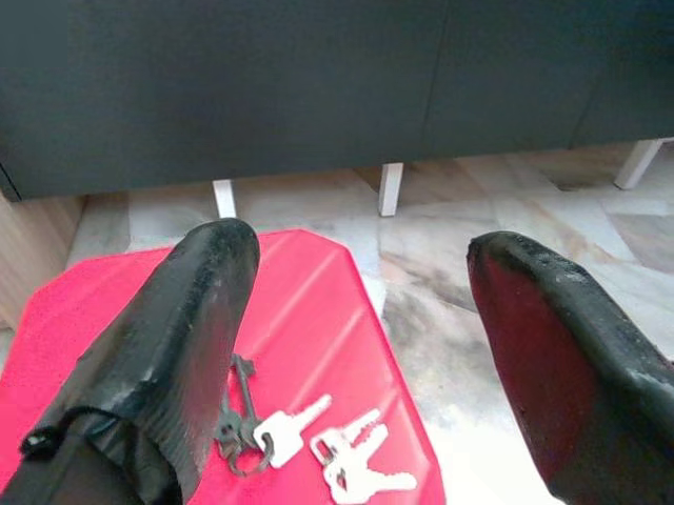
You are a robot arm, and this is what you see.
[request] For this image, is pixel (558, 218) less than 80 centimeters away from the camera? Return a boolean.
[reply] False
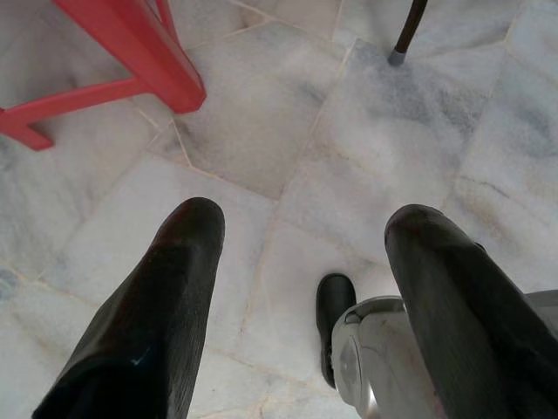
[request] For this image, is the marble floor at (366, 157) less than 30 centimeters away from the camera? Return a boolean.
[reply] False
